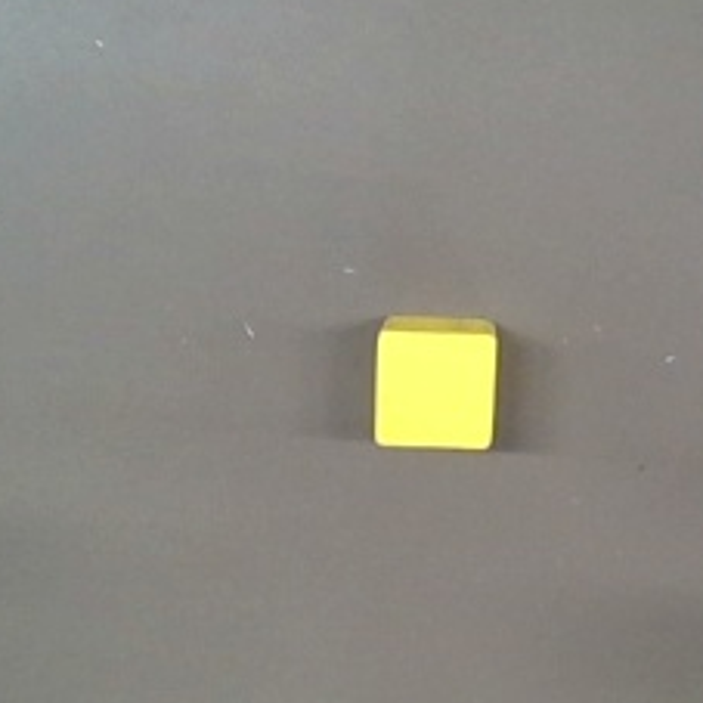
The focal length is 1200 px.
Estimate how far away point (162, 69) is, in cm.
53.1
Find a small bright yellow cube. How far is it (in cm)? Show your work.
Pixel: (435, 363)
Endpoints: (376, 380), (493, 385)
Apparent size = sqrt((493 - 376)^2 + (385 - 380)^2) = 117 px
Physical size: about 4.9 cm
Depth = focal length * physical size / apparent size = 1200 * 4.9 / 117 = 50.3 cm
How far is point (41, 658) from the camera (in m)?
0.583
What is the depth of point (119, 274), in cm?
54.8
